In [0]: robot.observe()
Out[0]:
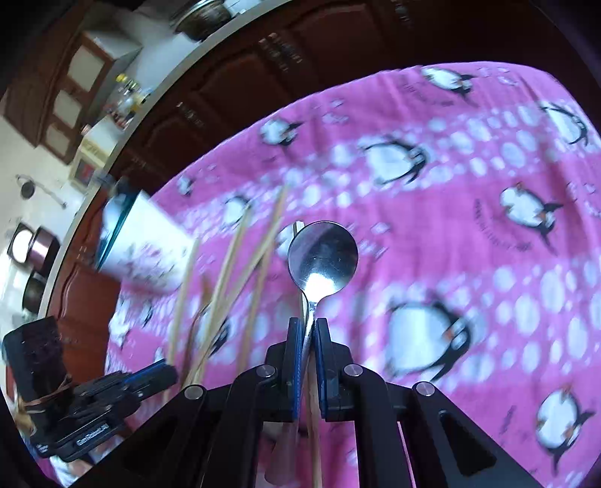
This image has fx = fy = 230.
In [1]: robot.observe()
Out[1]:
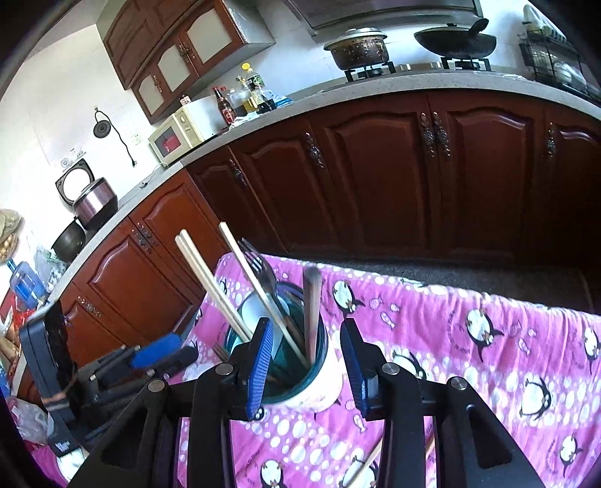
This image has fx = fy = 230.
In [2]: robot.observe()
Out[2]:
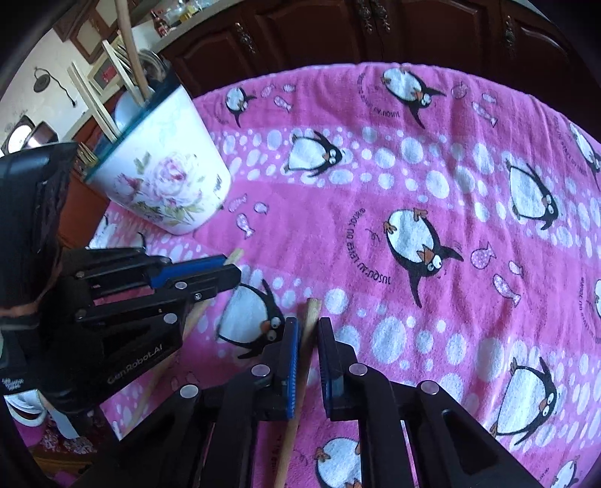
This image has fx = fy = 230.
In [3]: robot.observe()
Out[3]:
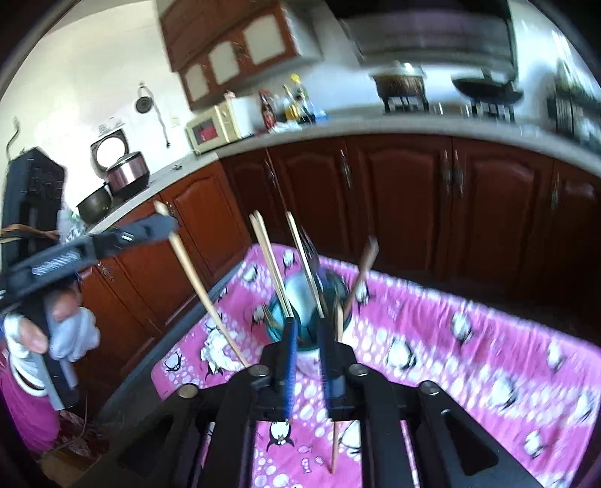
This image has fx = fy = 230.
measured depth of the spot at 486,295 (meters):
0.816
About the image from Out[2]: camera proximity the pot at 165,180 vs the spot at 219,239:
pot at 165,180
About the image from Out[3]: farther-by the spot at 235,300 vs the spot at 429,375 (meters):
0.232
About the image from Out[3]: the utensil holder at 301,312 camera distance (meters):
0.349
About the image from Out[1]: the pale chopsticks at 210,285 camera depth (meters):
0.231
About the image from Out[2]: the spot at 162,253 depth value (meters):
0.203
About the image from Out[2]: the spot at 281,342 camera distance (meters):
0.098
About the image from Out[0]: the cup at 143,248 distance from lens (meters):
0.223
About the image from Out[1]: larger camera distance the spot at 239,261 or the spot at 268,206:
spot at 268,206
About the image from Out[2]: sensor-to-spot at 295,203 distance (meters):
0.172
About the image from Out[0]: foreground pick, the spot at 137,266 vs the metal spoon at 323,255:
metal spoon at 323,255
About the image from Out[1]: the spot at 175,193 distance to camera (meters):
1.070
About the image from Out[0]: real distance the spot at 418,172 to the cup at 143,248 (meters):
0.292
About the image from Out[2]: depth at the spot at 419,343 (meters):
0.107
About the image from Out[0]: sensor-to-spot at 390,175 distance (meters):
0.173
